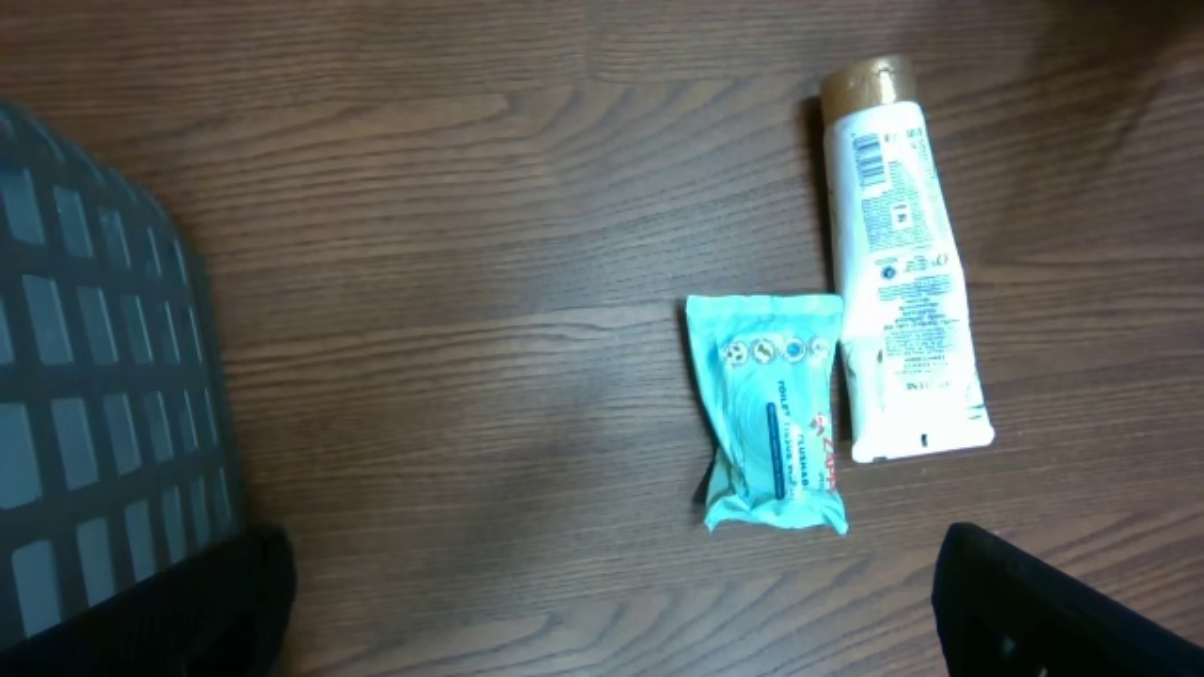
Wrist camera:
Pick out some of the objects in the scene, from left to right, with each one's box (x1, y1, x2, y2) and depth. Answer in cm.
- gray plastic basket: [0, 103, 243, 649], 20.2 cm
- turquoise tissue packet: [687, 295, 848, 534], 32.2 cm
- white tube: [824, 56, 995, 463], 31.9 cm

